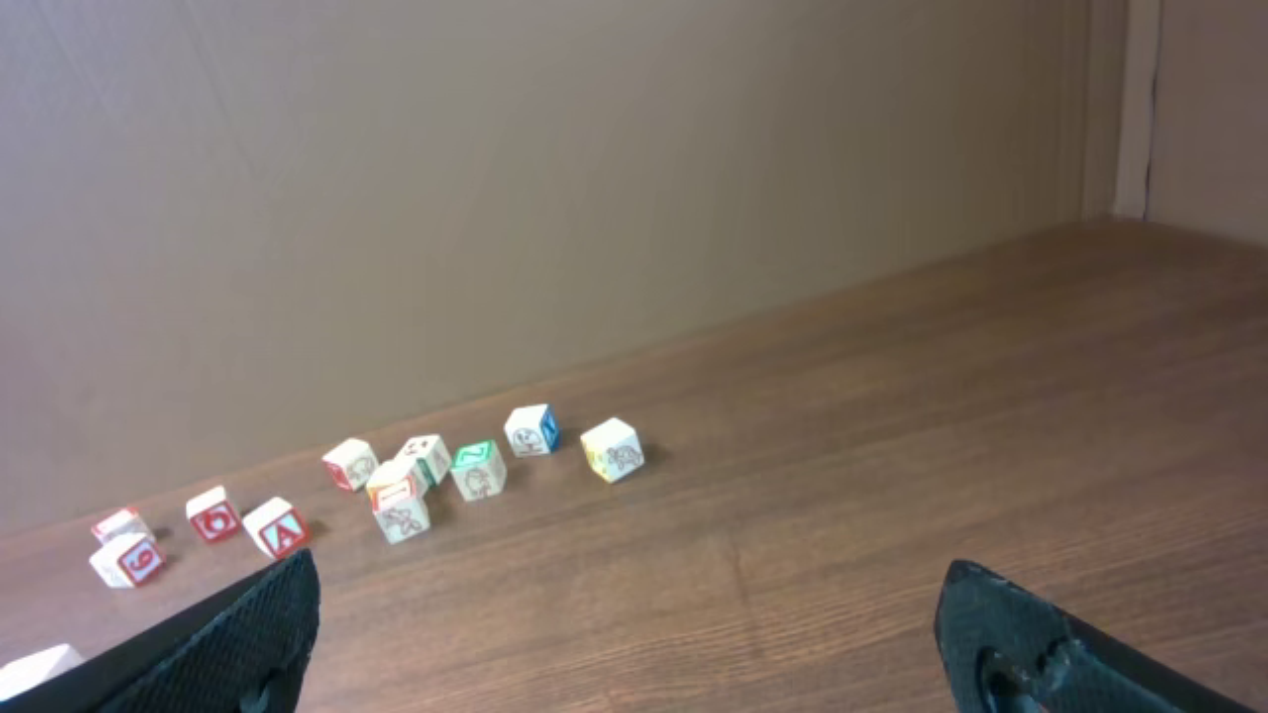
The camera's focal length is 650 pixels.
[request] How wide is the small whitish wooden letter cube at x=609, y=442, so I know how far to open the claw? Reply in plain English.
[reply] Just about 3.9 centimeters.
